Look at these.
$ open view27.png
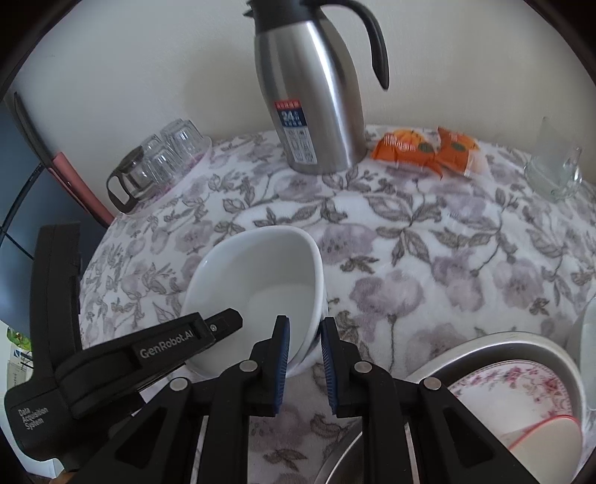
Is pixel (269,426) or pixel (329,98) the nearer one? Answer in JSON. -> {"value": "pixel (269,426)"}
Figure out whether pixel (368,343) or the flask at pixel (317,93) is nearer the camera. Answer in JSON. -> {"value": "pixel (368,343)"}
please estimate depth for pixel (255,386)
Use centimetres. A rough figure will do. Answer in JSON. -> {"value_cm": 7}
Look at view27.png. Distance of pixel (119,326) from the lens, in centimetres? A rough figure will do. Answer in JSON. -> {"value_cm": 26}
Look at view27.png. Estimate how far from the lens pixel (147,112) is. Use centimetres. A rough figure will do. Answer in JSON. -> {"value_cm": 43}
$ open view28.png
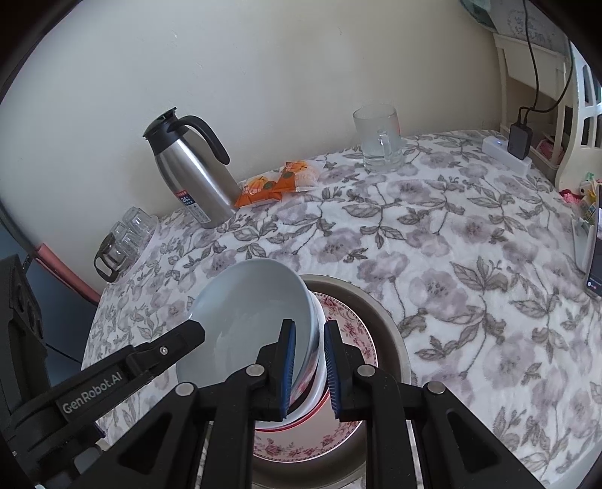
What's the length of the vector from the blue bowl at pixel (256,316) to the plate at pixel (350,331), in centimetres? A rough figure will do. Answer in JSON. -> {"value_cm": 11}
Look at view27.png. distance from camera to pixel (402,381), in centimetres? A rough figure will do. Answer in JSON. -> {"value_cm": 7}
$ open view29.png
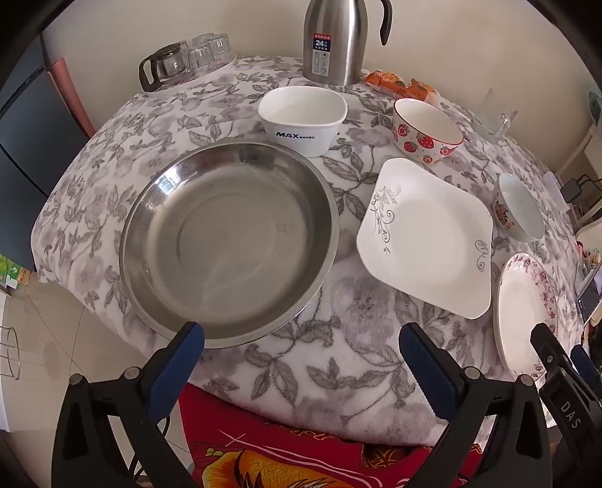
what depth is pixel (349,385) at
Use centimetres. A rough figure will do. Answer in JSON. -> {"value_cm": 18}
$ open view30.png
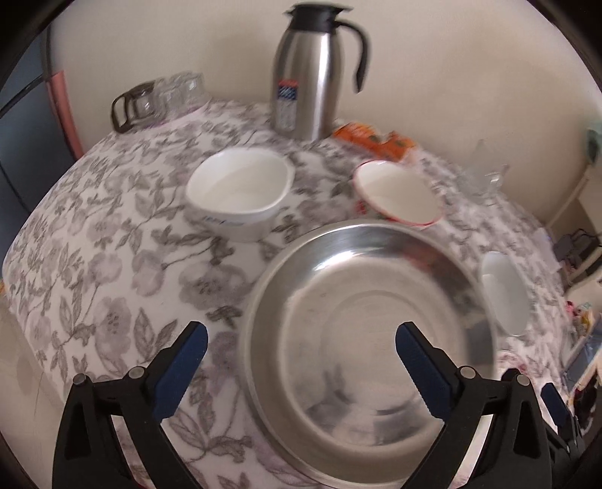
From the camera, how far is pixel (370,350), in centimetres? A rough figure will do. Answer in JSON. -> {"value_cm": 18}
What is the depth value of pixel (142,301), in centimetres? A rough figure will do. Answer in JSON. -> {"value_cm": 21}
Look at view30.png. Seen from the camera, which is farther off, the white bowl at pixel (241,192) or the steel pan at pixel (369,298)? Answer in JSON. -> {"value": "white bowl"}
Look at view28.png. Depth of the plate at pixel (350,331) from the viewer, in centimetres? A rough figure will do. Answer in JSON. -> {"value_cm": 22}
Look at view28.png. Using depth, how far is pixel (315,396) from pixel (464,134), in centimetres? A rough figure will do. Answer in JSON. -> {"value_cm": 61}
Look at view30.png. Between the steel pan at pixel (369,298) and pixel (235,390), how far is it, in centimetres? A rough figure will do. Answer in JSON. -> {"value_cm": 15}
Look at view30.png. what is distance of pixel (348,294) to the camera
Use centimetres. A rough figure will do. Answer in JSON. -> {"value_cm": 20}
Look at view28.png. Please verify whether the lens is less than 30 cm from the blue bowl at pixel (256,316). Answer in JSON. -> {"value": true}
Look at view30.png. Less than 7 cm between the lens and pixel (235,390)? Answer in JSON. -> {"value": false}
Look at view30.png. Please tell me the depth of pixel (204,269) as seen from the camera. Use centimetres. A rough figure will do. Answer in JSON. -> {"value_cm": 24}
